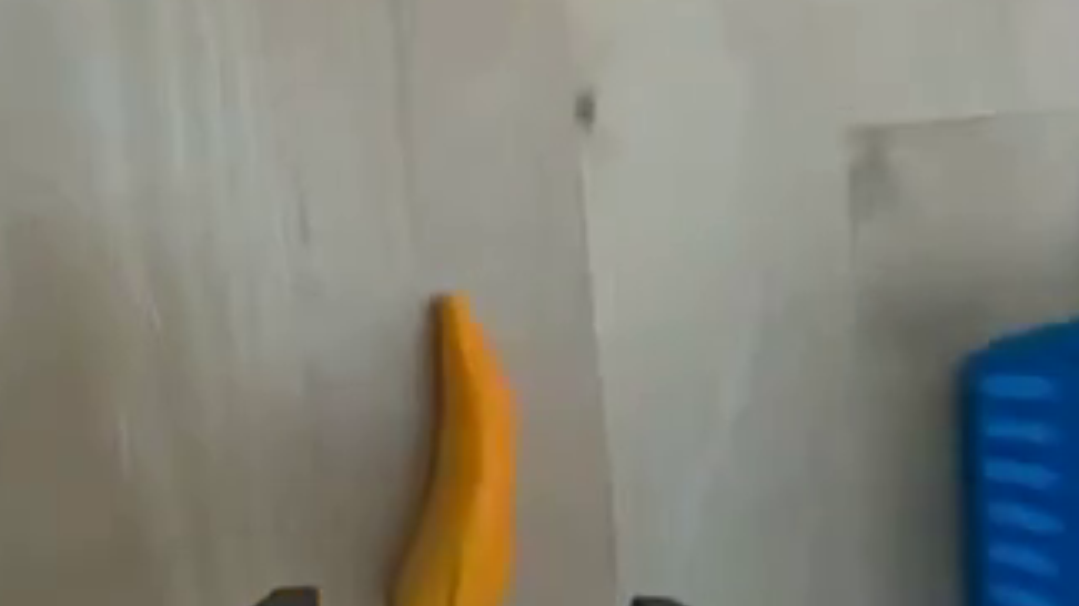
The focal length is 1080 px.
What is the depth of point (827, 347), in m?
0.179
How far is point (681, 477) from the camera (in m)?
0.175
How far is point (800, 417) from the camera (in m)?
0.179
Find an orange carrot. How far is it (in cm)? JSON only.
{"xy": [461, 521], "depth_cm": 15.5}
